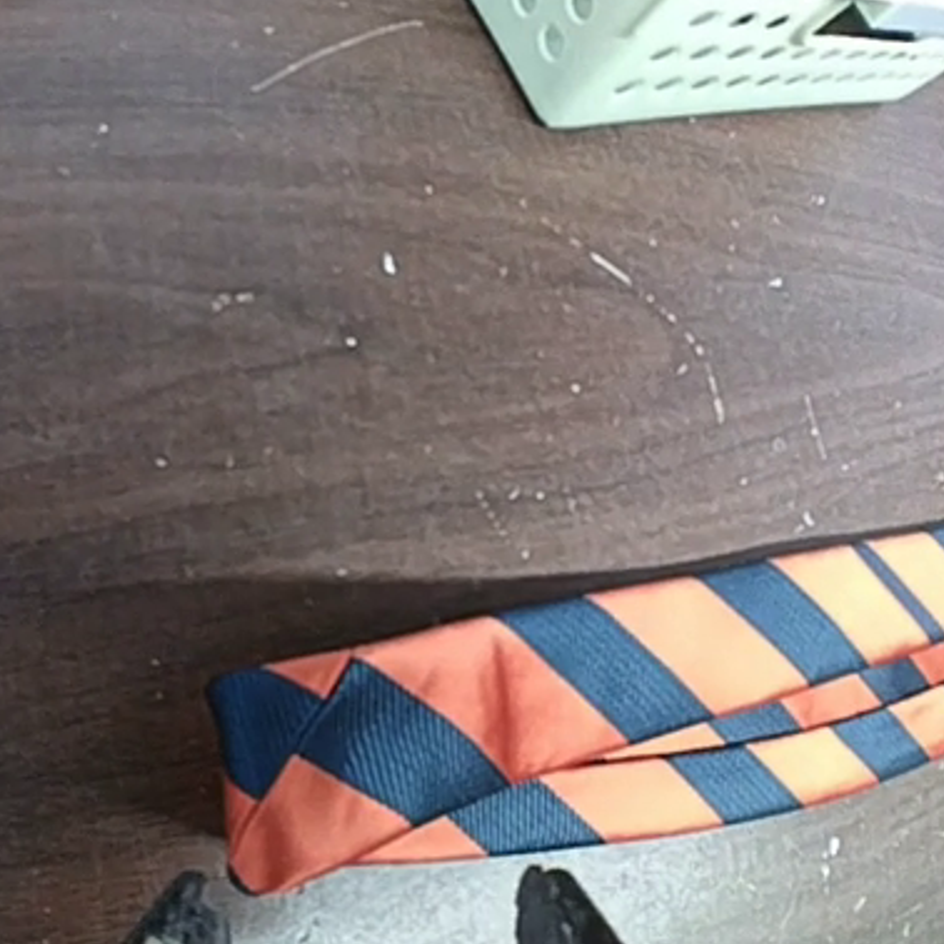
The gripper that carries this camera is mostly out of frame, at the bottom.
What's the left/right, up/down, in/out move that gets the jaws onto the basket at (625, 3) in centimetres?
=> 5.4 cm right / 11.4 cm up / 12.3 cm forward.
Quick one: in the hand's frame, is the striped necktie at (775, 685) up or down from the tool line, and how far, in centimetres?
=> 3.7 cm down.
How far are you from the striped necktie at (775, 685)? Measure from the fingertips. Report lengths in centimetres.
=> Roughly 13.6 cm.
